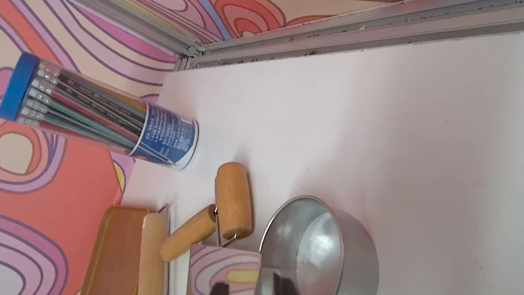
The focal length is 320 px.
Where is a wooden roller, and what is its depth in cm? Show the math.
Location: (233, 197)
Endpoints: (232, 162), (236, 238)
Apparent size = √((236 − 232)² + (238 − 162)²) = 76 px
Real size ≈ 6.6 cm
Depth = focal length × real size / apparent size = 320 × 6.6 / 76 = 27.8 cm
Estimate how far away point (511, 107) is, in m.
0.170
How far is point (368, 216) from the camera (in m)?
0.207
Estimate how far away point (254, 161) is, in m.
0.317
